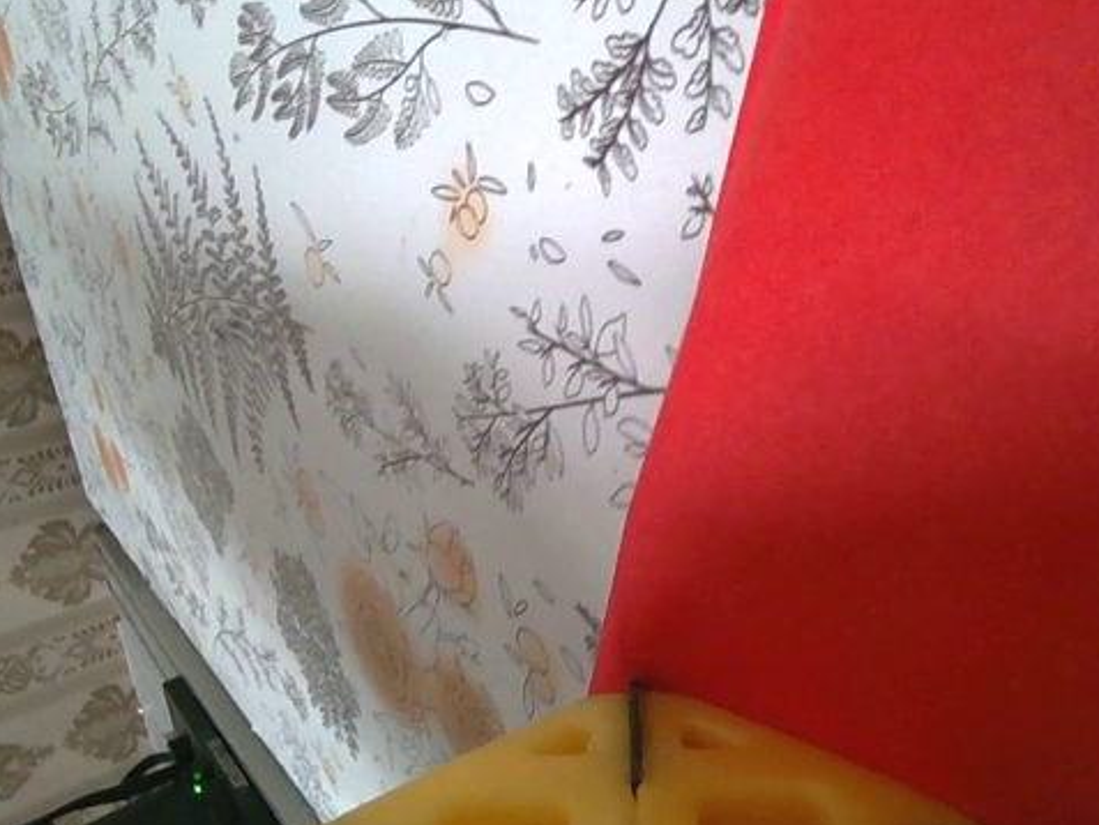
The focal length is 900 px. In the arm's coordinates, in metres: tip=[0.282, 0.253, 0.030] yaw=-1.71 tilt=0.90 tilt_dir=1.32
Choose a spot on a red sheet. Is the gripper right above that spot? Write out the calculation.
Red sheet: pixel (964, 443)
Going straight down, the gripper lands at: (764, 663)
Offset right in the picture ≈ 0.031 m
Offset up in the picture ≈ 0.042 m
Picture right, in the arm's axes = (cos(yaw), sin(yaw)) = (cos(-1.71), sin(-1.71)) = (-0.139, -0.990)
Picture up, in the arm's axes = (-sin(yaw), cos(yaw)) = (0.990, -0.139)
Move = offset right × picture right + offset up × picture up = 0.031 × (-0.139, -0.990) + 0.042 × (0.990, -0.139) = (0.037, -0.037) m
Goal = tip + move = (0.282, 0.253) + (0.037, -0.037) = (0.319, 0.216) m
Length of the move = √(0.037² + (-0.037)²) = 0.052 m
Lined up (within 0.02 m)? 0.052 ≥ 0.02, so no
